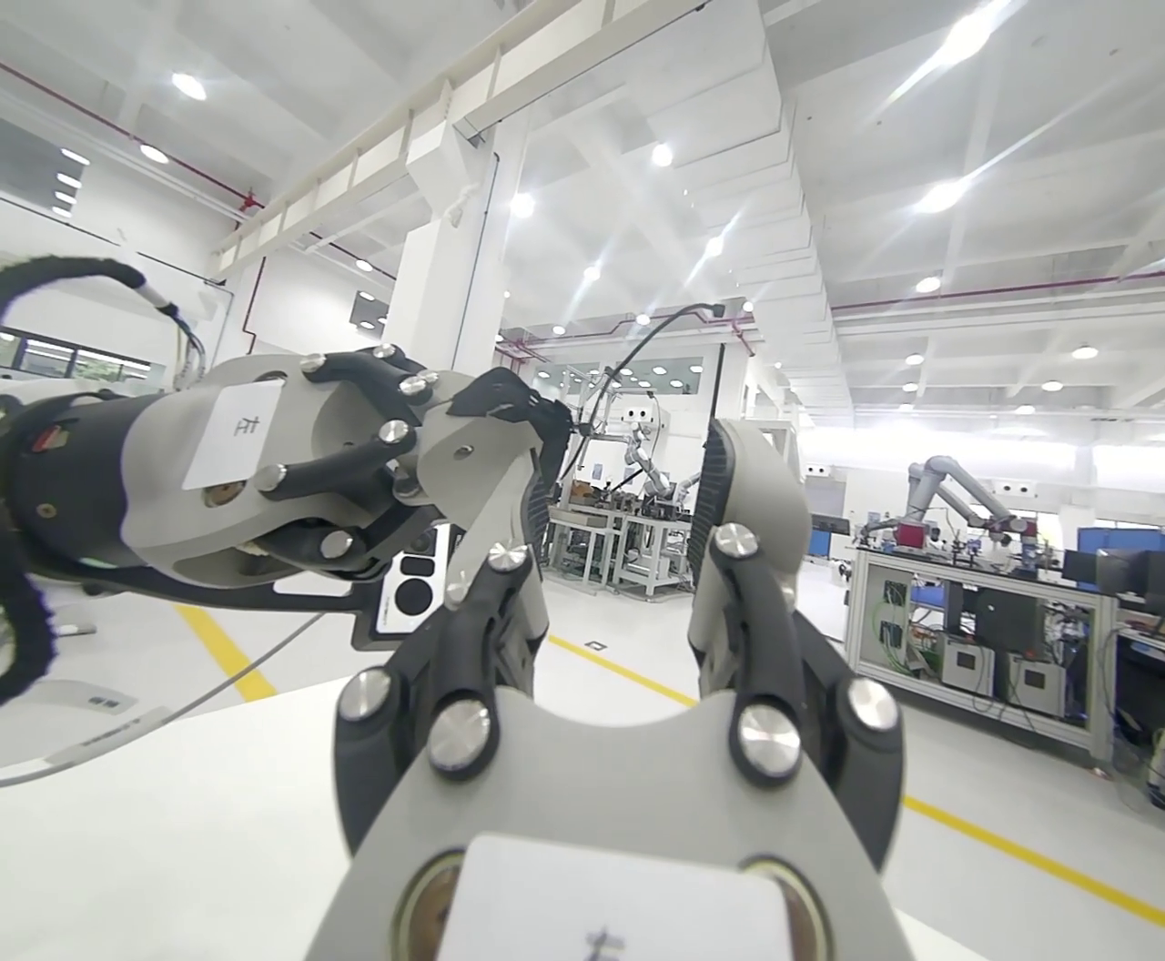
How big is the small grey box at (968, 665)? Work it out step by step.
Real size ≈ 27.6 cm
Opposite edges: (964, 689), (972, 644)
Apparent size = √((972 − 964)² + (689 − 644)²) = 46 px
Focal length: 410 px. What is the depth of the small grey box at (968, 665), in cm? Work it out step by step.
Distance from the camera = focal length × real size ÷ apparent size = 410 × 27.6 ÷ 46 = 246.0 cm
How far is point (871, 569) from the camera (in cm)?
292.2
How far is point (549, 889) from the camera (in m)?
0.04
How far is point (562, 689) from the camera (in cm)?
205.9
